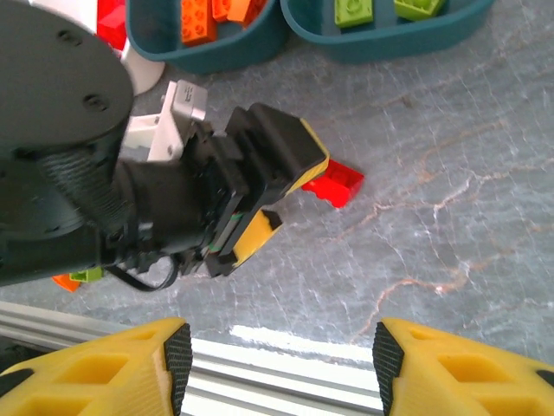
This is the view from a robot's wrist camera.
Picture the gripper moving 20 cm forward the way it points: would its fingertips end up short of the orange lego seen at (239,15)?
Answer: Yes
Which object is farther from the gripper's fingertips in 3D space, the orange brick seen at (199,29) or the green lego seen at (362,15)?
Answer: orange brick
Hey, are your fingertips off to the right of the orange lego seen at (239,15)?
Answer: Yes
